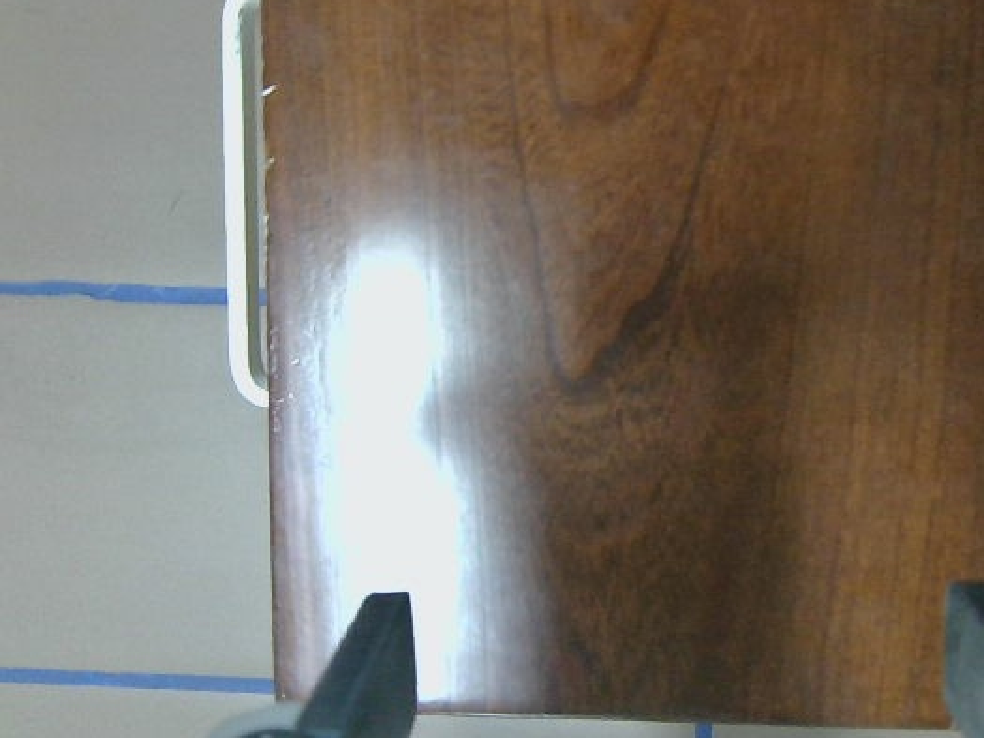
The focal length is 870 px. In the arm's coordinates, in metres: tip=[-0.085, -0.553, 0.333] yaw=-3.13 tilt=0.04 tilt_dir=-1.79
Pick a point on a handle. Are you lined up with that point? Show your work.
Handle: at (239, 17)
Where the gripper would land: (643, 437)
Gap right in the image ≈ -0.145 m
Gap up in the image ≈ 0.151 m
Image right, in the arm's axes = (cos(yaw), sin(yaw)) = (cos(-3.13), sin(-3.13)) = (-1.000, -0.012)
Image up, in the arm's axes = (-sin(yaw), cos(yaw)) = (0.012, -1.000)
Move = gap right · image right + gap up · image up = -0.145 · (-1.000, -0.012) + 0.151 · (0.012, -1.000) = (0.147, -0.149) m
New position = tip + move = (-0.085, -0.553) + (0.147, -0.149) = (0.062, -0.702) m
Distance to move = √(0.147² + (-0.149)²) = 0.209 m
Lined up (within 0.02 m)? 0.209 ≥ 0.02, so no
